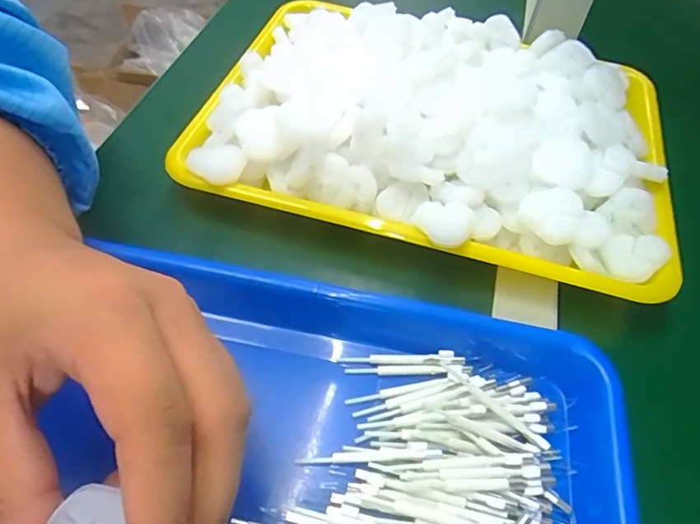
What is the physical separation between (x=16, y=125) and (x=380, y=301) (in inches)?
7.89

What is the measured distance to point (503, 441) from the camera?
245 millimetres

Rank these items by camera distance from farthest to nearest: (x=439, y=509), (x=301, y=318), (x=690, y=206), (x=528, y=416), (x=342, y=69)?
1. (x=690, y=206)
2. (x=342, y=69)
3. (x=301, y=318)
4. (x=528, y=416)
5. (x=439, y=509)

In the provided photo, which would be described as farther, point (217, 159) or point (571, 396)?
point (217, 159)

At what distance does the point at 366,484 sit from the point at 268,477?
0.155 feet

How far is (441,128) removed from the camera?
32.8 centimetres

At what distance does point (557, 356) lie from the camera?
0.27m

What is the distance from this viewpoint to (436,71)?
33.8 centimetres

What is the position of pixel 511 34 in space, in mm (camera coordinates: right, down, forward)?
(131, -184, 397)

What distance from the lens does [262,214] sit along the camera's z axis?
343 millimetres

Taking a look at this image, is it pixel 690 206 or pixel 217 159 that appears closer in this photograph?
pixel 217 159

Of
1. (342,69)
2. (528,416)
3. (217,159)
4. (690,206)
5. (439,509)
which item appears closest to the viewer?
(439,509)

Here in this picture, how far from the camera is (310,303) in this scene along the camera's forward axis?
0.28m

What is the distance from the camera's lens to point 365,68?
363mm

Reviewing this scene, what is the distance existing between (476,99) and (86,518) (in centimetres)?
30.6

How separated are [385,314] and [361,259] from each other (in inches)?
2.53

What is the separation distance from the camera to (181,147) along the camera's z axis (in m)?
0.34

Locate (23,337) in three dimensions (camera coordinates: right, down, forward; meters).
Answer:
(-0.097, 0.022, 0.152)

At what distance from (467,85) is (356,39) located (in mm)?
98

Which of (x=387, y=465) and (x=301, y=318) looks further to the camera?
(x=301, y=318)

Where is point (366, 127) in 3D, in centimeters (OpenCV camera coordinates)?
(1.1, -8.6, 31.9)

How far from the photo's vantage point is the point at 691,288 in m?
1.00

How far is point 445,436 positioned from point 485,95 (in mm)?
223
